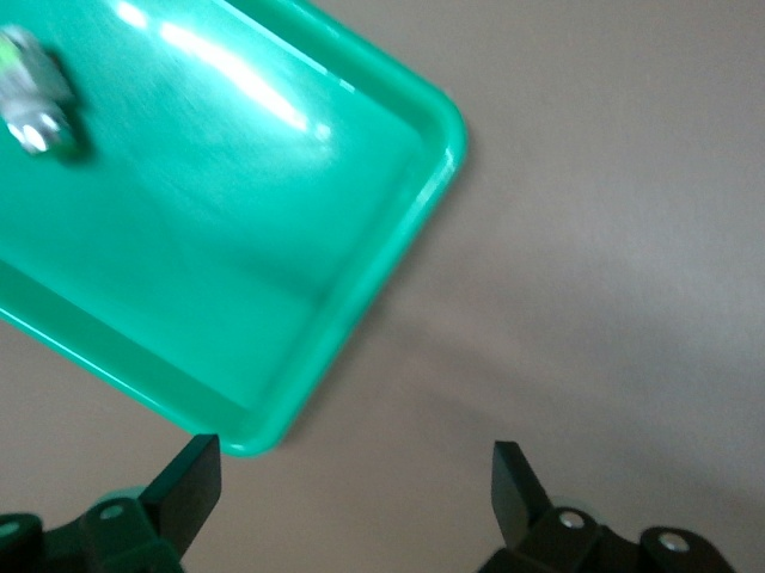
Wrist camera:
Side offset from my fingertips to the green tray at x=240, y=240 (mm)? A rough figure will do. Positive means right.
Answer:
-80
how far ahead of the gripper tips is the green tray at x=240, y=240 along its axis
Report lengths in mm. A rough figure will do.
Answer:
130
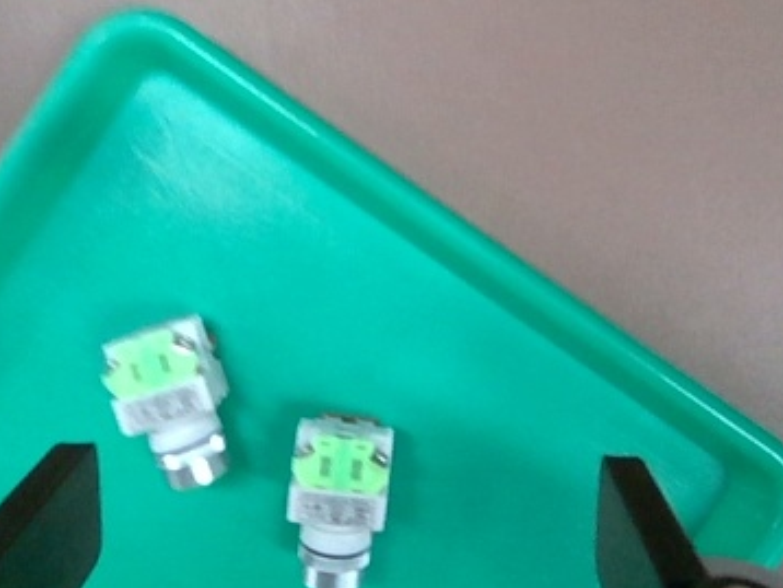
Side offset from my fingertips to the buttons at x=167, y=392 (mm)? A rough figure will do. Use signs: + is right.
Answer:
-79
how far ahead of the gripper tips is the tray at x=351, y=261 along its axis
Report lengths in mm. A rough figure will do.
Answer:
187
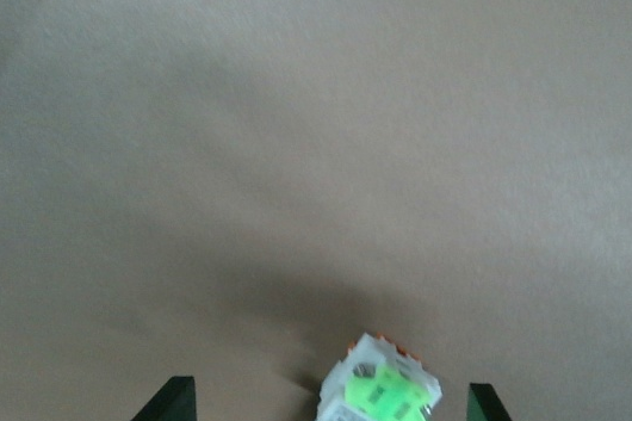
Side offset from my fingertips to the green cap at x=370, y=414 (mm)? A rough figure will do. Count right as positive.
Answer:
14
how far ahead of the gripper tips is the green cap at x=370, y=414 along its axis
Report lengths in mm. A rough figure will do.
Answer:
5
